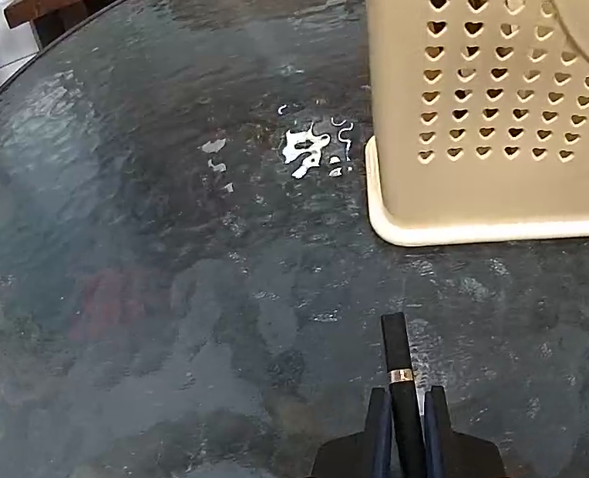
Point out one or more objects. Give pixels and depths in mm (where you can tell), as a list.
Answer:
- round glass table [103,224]
- black chopstick [396,347]: 133 mm

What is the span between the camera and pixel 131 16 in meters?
0.373

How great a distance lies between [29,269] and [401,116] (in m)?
0.170

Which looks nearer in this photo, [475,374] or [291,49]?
[475,374]

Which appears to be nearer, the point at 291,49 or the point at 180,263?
the point at 180,263

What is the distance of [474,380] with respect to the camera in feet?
0.417

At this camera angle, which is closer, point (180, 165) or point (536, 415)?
point (536, 415)

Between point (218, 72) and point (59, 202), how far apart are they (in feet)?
0.384

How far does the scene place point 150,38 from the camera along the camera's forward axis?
327 mm

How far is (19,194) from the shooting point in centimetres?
22.9

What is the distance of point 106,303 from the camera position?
0.558 ft

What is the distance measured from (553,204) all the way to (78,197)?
0.207m

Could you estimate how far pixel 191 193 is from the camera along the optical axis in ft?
0.656

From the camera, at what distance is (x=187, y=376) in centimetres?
14.6

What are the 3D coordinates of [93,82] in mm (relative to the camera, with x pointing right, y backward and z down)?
(-144, -295, -107)

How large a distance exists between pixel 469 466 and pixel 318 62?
0.755ft

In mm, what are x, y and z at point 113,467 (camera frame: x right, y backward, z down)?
(-61, -129, 68)

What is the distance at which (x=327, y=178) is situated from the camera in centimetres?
19.2
